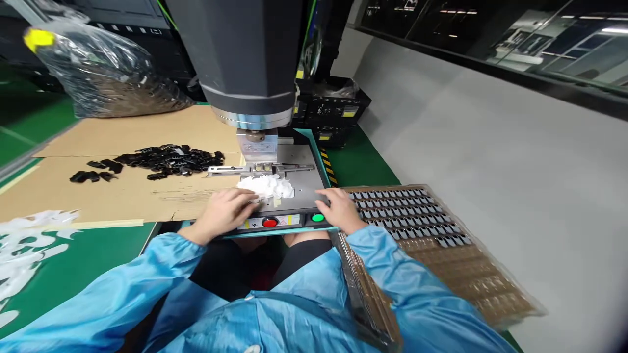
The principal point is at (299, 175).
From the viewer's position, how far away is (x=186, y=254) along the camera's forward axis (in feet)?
0.911

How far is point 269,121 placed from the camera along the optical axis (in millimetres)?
279

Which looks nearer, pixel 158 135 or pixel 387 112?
pixel 158 135

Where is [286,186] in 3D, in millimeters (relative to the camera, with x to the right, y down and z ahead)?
(-41, 45, 490)

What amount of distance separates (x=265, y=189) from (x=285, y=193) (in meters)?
0.060

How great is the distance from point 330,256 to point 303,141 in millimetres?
568

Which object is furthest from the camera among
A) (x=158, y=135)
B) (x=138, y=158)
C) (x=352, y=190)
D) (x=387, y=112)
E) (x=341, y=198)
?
(x=387, y=112)

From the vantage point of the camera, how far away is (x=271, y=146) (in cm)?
35.5

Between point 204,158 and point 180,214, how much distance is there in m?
0.229

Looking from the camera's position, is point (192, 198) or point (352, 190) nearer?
point (192, 198)

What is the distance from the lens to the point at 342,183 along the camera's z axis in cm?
164.5

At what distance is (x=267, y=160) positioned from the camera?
0.416 metres

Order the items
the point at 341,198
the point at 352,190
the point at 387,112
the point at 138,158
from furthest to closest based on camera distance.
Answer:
the point at 387,112, the point at 352,190, the point at 138,158, the point at 341,198

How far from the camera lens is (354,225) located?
38.2cm

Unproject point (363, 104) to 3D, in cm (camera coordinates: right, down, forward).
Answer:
(50.2, -74.2, 123.4)

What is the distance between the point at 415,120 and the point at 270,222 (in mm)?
1922

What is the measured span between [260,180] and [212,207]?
0.177m

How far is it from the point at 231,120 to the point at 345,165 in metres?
1.733

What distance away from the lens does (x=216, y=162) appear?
1.676 ft

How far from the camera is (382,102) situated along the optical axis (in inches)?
72.14

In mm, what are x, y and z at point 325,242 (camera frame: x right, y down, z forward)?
(92, 326, 565)

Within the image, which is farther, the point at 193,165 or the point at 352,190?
the point at 352,190

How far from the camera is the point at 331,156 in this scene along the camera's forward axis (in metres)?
1.885
